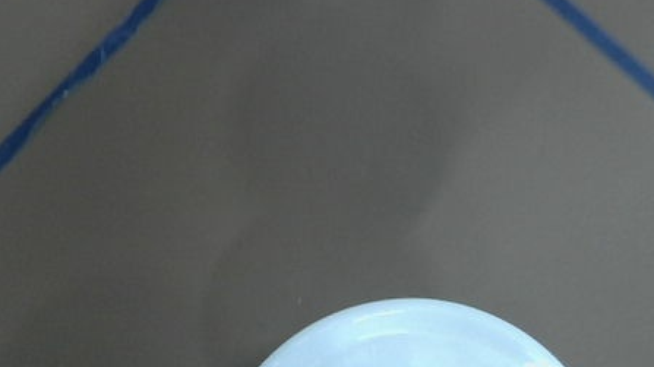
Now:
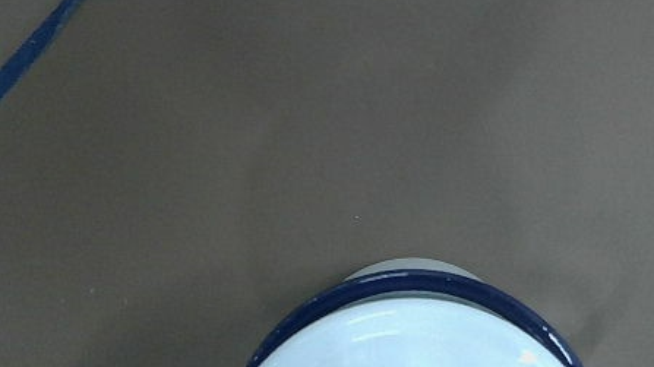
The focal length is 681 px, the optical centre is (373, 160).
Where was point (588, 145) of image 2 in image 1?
[493, 244]
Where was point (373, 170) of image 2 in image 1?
[311, 264]
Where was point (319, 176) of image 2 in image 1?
[264, 268]
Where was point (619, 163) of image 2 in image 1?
[518, 259]
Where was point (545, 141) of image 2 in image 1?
[456, 240]
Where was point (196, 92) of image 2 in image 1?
[156, 194]
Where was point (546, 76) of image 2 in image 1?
[458, 185]
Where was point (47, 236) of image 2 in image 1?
[19, 321]
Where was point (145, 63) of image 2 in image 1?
[110, 167]
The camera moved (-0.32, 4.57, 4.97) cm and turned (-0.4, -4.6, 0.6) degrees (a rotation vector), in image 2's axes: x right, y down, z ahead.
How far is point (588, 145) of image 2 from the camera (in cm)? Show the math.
In image 1: (493, 244)
Lens distortion: small
Without the rotation = (493, 244) rotated by (0.4, 4.6, -0.6) degrees = (551, 239)
Shift in y = 239 - 145 = 94 px
Pixels from centre = 239 - 160 = 79 px
Depth = (focal length * move down - pixels from centre * move ahead) / shift = (681 * 4.57 - 79 * 4.97) / 94 = (3112.17 - 392.63) / 94 = 2719.54 / 94 = 28.9 cm
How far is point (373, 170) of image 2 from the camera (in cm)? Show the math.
In image 1: (311, 264)
Lens distortion: small
Without the rotation = (311, 264) rotated by (0.4, 4.6, -0.6) degrees = (367, 259)
Shift in y = 259 - 170 = 89 px
Pixels from centre = 259 - 160 = 99 px
Depth = (focal length * move down - pixels from centre * move ahead) / shift = (681 * 4.57 - 99 * 4.97) / 89 = (3112.17 - 492.03) / 89 = 2620.14 / 89 = 29.4 cm
